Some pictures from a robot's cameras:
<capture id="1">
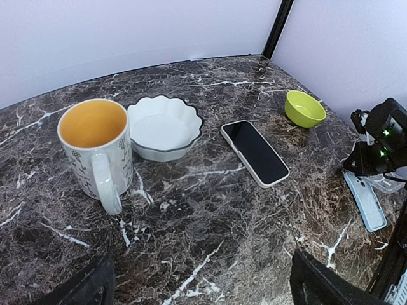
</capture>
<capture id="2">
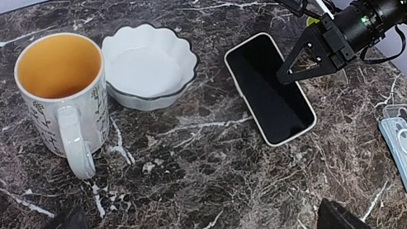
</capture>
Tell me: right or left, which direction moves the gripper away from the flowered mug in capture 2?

right

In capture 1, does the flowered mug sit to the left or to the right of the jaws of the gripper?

left

